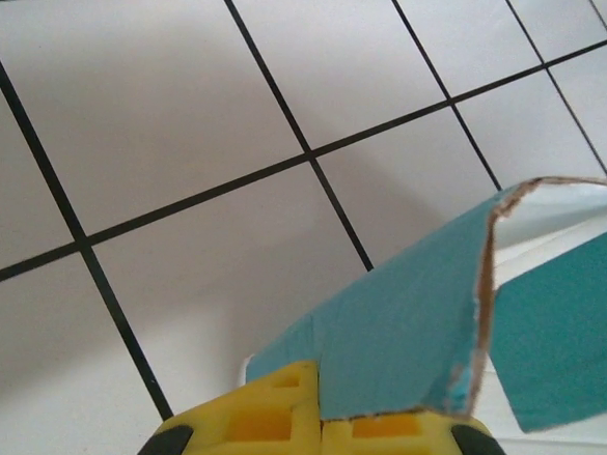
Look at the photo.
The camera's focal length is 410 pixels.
Operator: Would you say pixel <183, 159> or pixel <53, 389> is farther from the camera?
Robot: pixel <183, 159>
Operator: From where this photo was taken, how far away is pixel <564, 34>, in mm?
Robot: 297
Operator: What depth does the camera see pixel <5, 399> at, in mm?
Robot: 125
Operator: quick check: pixel <373, 118> or pixel <271, 166> closer to cam?
Robot: pixel <271, 166>
Operator: camera to pixel <127, 24> distance pls
(Unit: mm)
Robot: 173
